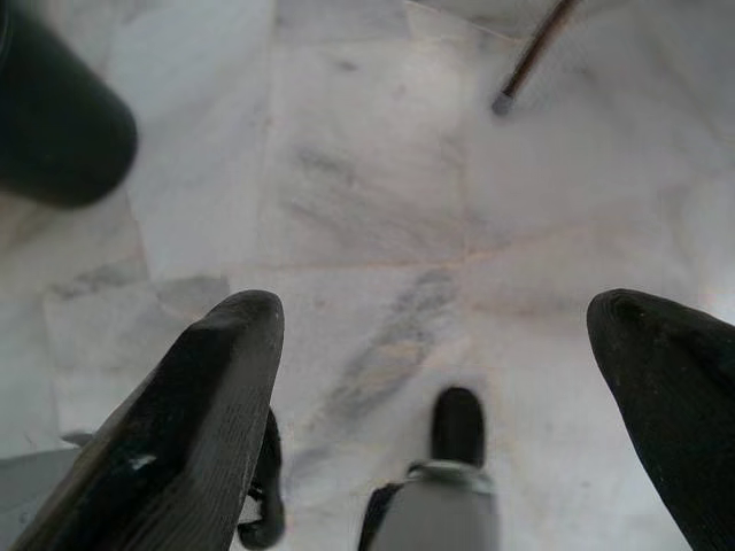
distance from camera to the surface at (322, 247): 71 centimetres
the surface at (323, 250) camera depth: 71 centimetres
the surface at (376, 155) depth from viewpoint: 73 centimetres
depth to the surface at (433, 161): 71 centimetres
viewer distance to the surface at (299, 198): 74 centimetres
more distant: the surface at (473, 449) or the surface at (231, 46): The surface at (231, 46)
